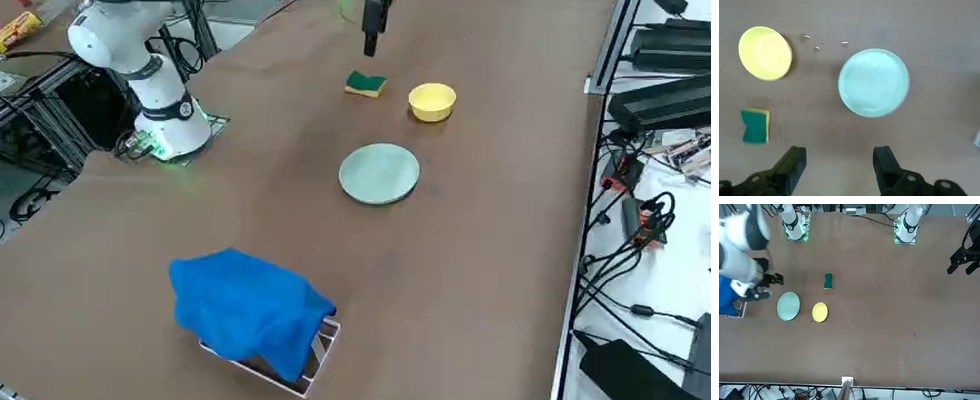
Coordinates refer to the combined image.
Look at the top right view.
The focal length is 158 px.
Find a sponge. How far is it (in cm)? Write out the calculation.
Position in the image: (755, 125)
Endpoints: (755, 108), (755, 143)
Size in the image = 143 - 108 = 35 px
Real size ≈ 10.6 cm
Depth = focal length × real size / size in the image = 158 × 10.6 / 35 = 47.9 cm
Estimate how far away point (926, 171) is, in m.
0.535
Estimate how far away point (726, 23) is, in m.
0.381
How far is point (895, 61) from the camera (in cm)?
40.2
